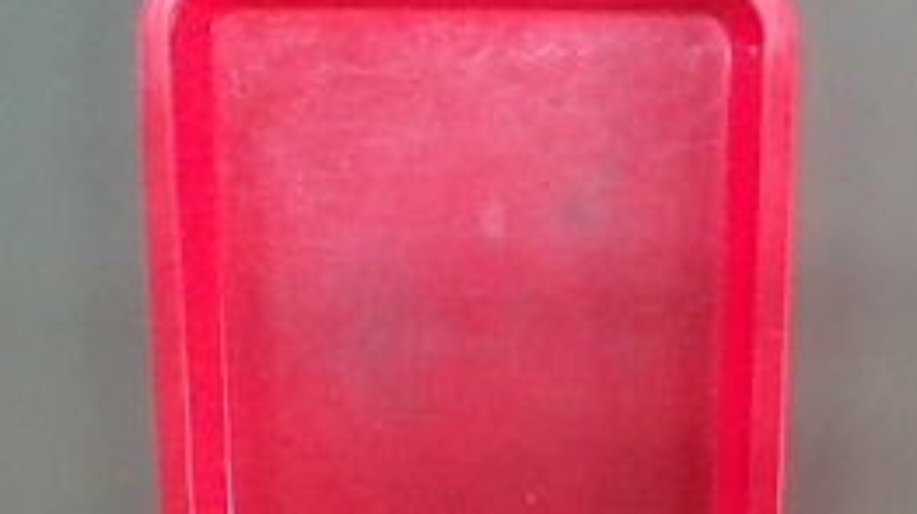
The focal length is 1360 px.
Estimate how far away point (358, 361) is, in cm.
59.2
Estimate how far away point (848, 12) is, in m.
0.574
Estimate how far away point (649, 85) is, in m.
0.575
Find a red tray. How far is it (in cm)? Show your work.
Location: (474, 190)
Endpoints: (155, 335), (785, 335)
Apparent span = 785 - 155 = 630 px
Actual span ≈ 26.3 cm
Depth = focal length * actual span / apparent span = 1360 * 26.3 / 630 = 56.8 cm
